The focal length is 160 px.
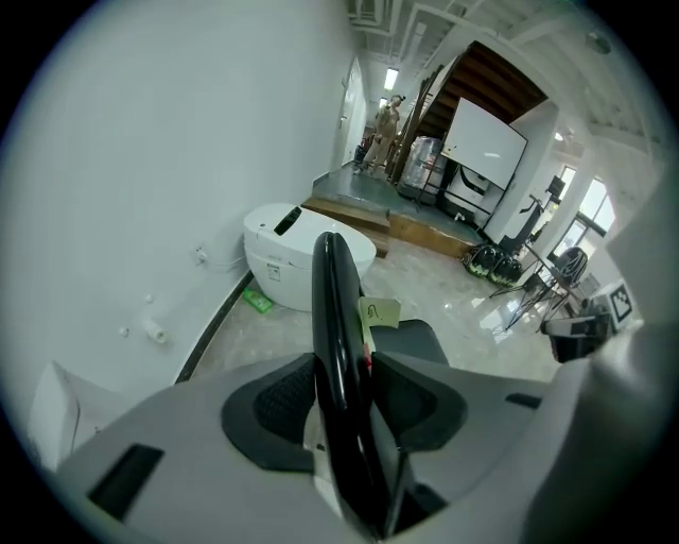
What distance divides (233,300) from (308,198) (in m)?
1.50

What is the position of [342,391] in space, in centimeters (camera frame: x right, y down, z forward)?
(0.1, 6.7, 7.9)

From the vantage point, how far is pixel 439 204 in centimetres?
243.5

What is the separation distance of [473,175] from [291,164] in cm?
270.1

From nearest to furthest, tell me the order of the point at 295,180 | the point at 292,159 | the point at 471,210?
the point at 292,159 < the point at 295,180 < the point at 471,210

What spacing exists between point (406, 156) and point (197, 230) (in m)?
3.71

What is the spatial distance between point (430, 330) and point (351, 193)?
6.522 feet

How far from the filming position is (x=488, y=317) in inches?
50.46

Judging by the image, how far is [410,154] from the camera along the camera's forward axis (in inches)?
93.53

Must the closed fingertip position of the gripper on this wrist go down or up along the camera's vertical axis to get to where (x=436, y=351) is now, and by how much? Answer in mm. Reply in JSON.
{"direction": "down", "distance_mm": 232}

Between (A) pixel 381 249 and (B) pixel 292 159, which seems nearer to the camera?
(B) pixel 292 159

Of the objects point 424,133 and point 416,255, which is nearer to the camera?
point 416,255

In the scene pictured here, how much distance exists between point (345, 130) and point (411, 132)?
1.33 m

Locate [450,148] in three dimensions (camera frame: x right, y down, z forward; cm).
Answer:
(143.6, -165.8, 153.7)

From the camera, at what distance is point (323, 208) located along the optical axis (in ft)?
5.67

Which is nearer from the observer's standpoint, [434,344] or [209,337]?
[434,344]

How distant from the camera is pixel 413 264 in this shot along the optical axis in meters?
1.64

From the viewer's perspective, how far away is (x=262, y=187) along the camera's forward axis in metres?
0.91

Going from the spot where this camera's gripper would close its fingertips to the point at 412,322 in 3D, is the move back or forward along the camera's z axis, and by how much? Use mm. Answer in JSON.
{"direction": "forward", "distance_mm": 480}

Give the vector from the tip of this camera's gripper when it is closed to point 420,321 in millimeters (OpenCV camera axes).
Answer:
(315, 139, 488)

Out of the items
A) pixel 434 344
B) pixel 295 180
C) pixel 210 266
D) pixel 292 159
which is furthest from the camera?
pixel 295 180

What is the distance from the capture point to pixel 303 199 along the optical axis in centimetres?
174.0

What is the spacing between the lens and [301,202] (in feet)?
5.61

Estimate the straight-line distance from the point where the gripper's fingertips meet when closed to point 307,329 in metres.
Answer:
0.89

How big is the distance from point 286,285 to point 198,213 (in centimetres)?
52.6

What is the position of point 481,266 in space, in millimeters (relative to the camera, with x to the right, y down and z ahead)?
(1747, -99, 1625)

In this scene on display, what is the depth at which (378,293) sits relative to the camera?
124.3cm
